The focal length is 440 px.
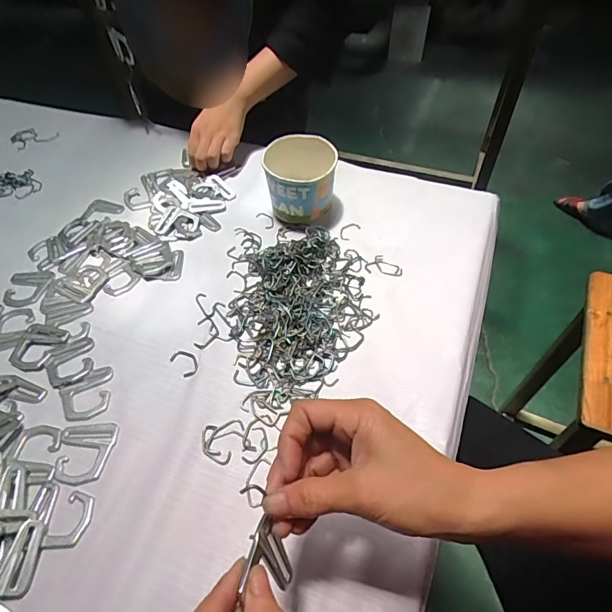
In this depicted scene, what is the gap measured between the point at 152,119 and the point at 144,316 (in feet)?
1.386

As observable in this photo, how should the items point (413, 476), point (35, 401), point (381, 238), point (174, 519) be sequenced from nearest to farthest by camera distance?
1. point (413, 476)
2. point (174, 519)
3. point (35, 401)
4. point (381, 238)

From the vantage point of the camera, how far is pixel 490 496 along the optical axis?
0.747ft

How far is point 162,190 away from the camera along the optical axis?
0.606 m

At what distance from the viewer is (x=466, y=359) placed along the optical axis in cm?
43.7

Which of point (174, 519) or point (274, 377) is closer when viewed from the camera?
point (174, 519)

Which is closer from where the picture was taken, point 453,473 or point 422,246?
point 453,473

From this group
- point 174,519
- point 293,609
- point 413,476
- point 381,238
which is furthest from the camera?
point 381,238

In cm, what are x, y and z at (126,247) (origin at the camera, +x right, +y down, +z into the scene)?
(-22.2, -7.3, 53.9)

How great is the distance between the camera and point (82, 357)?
1.429ft

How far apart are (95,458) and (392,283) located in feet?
1.120

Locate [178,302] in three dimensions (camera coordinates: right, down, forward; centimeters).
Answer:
(-14.0, -0.3, 48.1)

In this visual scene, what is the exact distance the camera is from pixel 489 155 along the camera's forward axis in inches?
64.86

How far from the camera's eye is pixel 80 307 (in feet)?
1.570

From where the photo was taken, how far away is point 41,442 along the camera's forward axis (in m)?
0.379

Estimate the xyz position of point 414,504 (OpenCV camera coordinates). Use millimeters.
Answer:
(55, 101, 222)

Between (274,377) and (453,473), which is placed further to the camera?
(274,377)

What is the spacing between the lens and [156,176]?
0.634 m

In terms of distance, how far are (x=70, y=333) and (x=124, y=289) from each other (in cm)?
7.4

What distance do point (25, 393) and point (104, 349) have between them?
3.06 inches

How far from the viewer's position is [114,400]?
404 mm

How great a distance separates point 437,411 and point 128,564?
27.6 centimetres

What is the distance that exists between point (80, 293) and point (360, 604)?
411 millimetres
